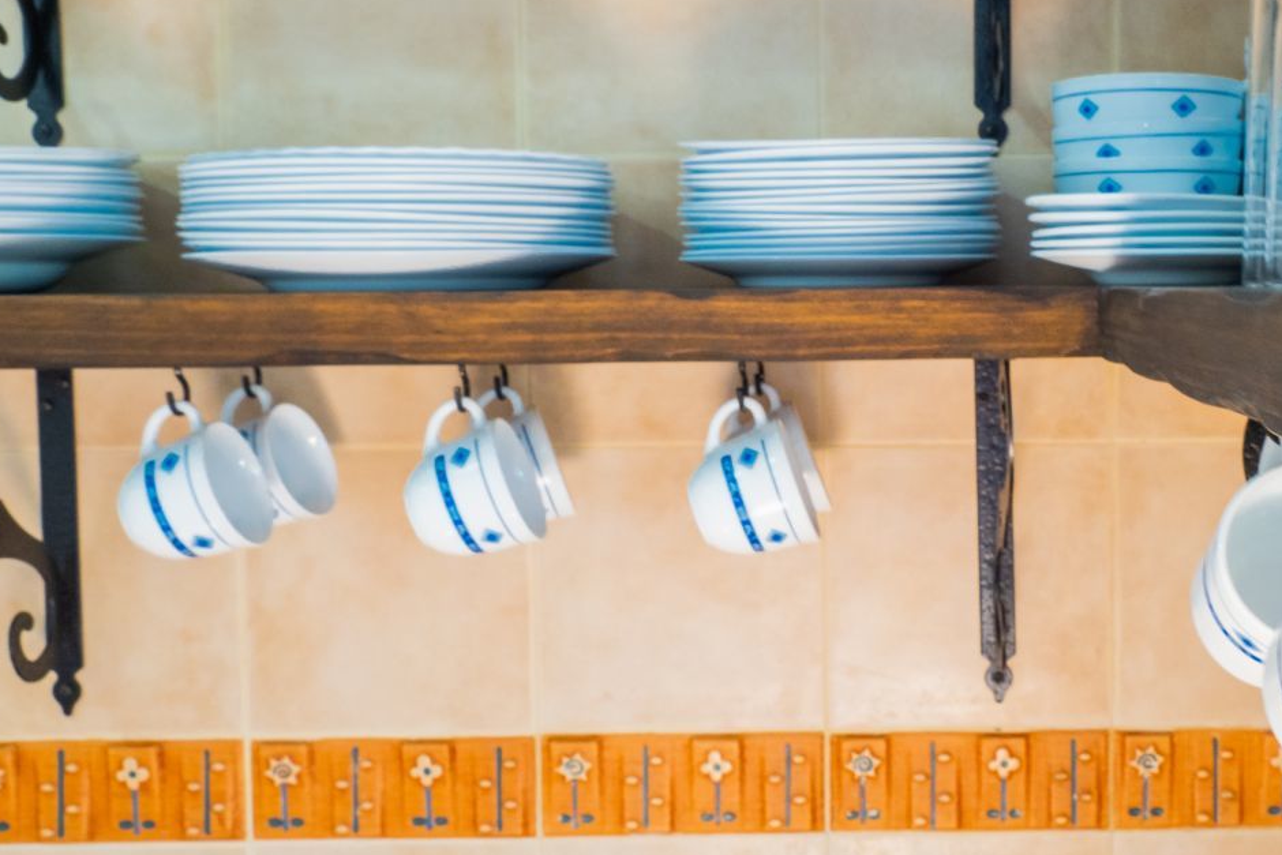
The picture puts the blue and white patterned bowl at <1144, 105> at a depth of 1.43 metres.
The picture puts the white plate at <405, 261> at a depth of 1.41 metres.
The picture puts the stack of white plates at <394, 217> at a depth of 1.41 metres.
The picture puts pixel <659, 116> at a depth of 1.63 metres.
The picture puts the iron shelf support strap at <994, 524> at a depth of 1.64 metres.
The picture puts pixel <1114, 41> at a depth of 1.63 metres.
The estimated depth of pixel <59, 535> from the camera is 1.64 metres.
